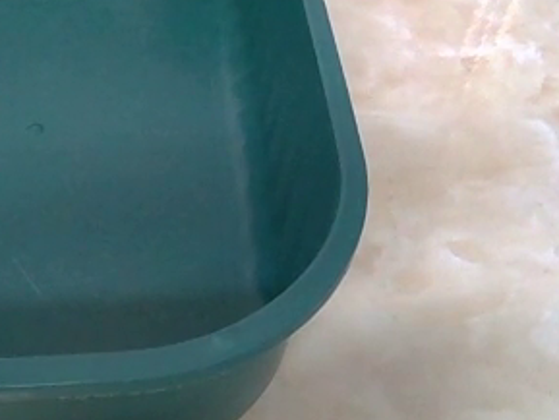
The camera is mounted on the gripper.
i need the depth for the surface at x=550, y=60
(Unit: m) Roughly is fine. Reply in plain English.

Around 0.30 m.

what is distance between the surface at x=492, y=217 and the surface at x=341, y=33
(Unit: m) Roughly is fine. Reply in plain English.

approx 0.10 m

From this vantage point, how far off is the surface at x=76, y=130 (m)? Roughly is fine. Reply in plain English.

0.24 m.

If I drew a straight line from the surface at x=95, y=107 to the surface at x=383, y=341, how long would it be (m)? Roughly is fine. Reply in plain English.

0.12 m

